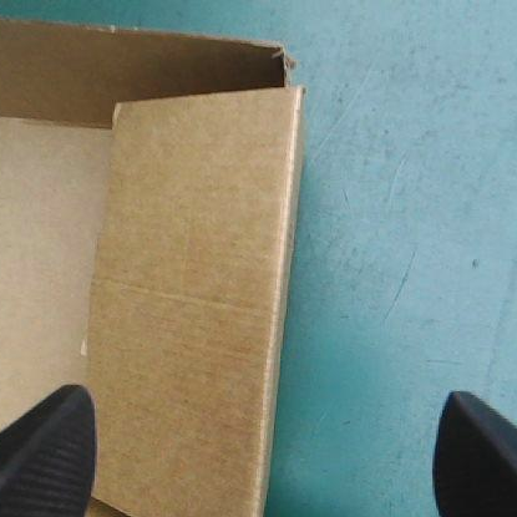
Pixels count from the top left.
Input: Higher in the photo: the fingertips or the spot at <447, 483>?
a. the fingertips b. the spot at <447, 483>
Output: a
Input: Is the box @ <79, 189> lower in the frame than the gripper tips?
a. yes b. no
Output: b
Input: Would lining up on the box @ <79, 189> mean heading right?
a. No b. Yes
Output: a
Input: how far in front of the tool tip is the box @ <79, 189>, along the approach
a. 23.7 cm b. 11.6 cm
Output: a
